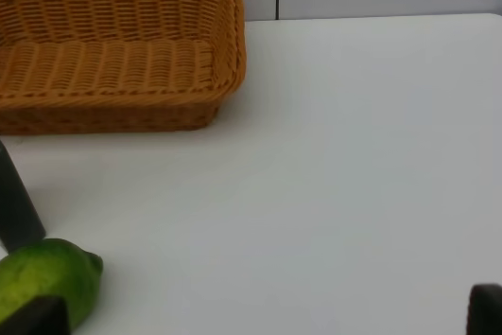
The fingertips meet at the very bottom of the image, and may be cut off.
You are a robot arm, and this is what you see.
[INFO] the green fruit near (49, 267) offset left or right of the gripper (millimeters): left 132
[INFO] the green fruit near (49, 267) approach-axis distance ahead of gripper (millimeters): 218
